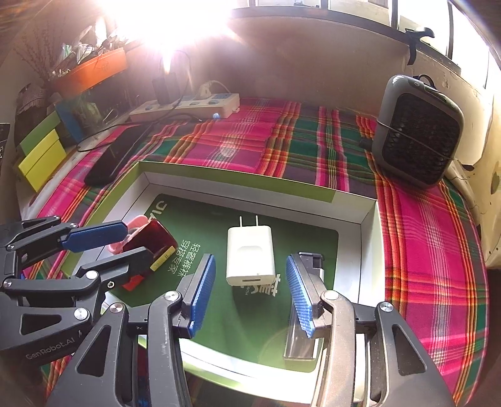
**Give your best guess for how wide the white charger plug at (250, 255) is.**
1.2 in.

**For my depth test, please say which of the box at (238, 177) and the white charger plug at (250, 255) is the farther object.**
The box.

**Given the silver lighter at (299, 344) and the bottle at (150, 241), return the one farther from the camera.**
The bottle.

